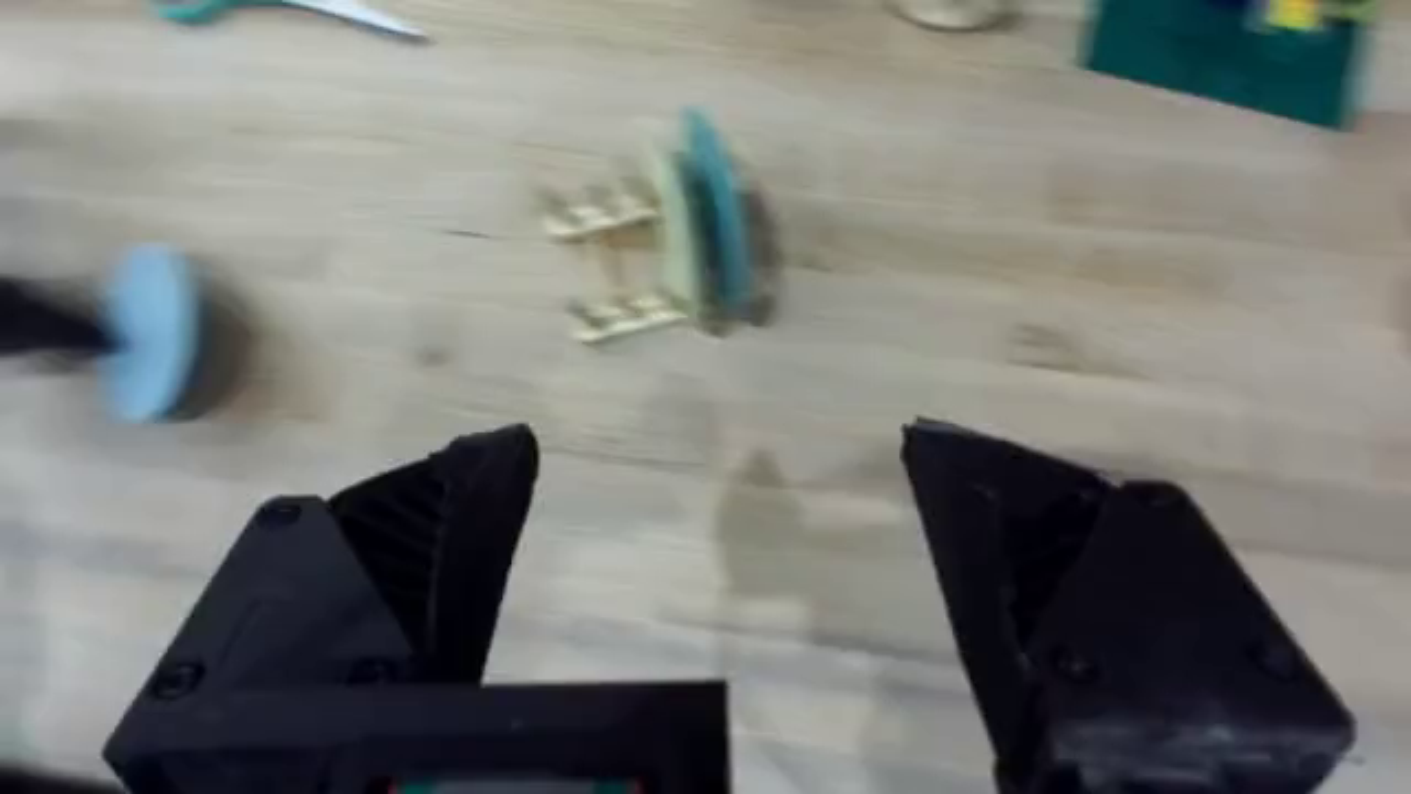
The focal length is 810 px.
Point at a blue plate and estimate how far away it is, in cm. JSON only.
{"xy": [155, 296], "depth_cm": 52.7}
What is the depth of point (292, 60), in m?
0.56
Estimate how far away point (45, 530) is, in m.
0.53
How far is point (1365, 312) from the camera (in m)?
0.48
